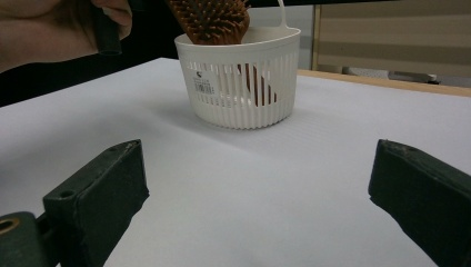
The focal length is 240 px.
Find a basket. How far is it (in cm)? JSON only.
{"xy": [239, 75], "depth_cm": 25.5}
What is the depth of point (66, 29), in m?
0.247
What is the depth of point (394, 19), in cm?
112.6
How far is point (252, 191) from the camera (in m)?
0.205
